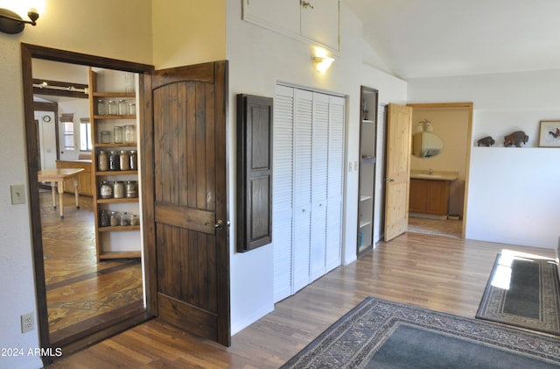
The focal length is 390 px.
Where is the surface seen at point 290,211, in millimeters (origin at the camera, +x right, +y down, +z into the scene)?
(97, 261, 3781)

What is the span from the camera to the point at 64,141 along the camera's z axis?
10.9 metres

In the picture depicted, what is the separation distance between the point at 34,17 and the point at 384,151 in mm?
4655

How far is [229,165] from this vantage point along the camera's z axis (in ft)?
9.57

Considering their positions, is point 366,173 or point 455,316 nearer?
point 455,316

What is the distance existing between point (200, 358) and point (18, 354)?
1.16m

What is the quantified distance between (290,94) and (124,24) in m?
1.50

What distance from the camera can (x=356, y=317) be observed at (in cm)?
341

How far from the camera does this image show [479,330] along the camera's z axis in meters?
3.20

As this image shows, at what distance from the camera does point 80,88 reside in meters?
6.06

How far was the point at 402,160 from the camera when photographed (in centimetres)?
620

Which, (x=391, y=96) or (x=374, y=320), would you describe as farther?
(x=391, y=96)

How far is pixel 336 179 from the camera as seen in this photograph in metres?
4.59

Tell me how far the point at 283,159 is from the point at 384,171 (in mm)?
2730

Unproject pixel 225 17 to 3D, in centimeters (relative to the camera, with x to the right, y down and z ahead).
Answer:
(-39, -120, 282)

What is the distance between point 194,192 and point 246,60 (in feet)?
3.57

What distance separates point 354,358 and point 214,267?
120 centimetres

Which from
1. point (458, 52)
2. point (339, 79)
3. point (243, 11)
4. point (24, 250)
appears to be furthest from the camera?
point (458, 52)

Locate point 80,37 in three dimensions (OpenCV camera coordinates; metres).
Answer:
(-1.40, -1.03, 2.75)

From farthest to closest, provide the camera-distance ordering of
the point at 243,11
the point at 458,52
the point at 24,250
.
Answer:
1. the point at 458,52
2. the point at 243,11
3. the point at 24,250

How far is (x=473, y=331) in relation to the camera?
3188mm

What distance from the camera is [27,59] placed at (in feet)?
8.02

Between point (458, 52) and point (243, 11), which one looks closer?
point (243, 11)
